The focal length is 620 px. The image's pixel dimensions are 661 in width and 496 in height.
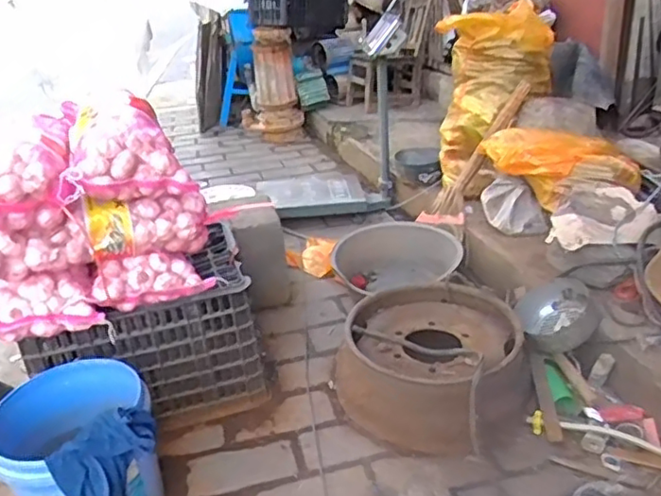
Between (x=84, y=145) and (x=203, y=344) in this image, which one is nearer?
(x=84, y=145)

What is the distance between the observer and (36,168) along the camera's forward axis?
3.671 ft

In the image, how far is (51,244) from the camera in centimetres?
120.3

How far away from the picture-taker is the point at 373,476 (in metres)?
1.273

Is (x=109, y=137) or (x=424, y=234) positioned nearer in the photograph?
(x=109, y=137)

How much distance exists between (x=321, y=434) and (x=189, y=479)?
29.5cm

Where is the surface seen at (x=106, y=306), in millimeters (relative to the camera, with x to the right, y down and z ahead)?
(-451, 118, 1262)

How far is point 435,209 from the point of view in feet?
7.123

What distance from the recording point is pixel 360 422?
1.368m

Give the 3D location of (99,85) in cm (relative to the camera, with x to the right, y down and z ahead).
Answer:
(-63.0, -44.4, 169.8)

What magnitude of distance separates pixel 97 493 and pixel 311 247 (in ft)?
4.413

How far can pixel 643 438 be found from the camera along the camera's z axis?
1.255 metres

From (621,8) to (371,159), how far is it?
114.9 cm

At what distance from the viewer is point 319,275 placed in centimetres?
208.2

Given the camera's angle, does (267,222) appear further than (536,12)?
No

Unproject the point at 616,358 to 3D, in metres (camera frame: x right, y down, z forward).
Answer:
(0.623, 0.241, 1.355)

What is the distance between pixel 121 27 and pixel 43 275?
0.816 meters

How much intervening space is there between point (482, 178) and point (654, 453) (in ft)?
3.359

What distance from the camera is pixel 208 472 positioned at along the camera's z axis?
1316 mm

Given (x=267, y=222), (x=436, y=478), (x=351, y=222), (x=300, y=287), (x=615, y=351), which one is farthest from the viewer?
(x=351, y=222)

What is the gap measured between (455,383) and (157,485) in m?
0.611

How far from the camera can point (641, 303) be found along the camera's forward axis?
139.0 centimetres

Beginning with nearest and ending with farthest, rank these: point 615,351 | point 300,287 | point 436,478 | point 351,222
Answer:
point 436,478 < point 615,351 < point 300,287 < point 351,222
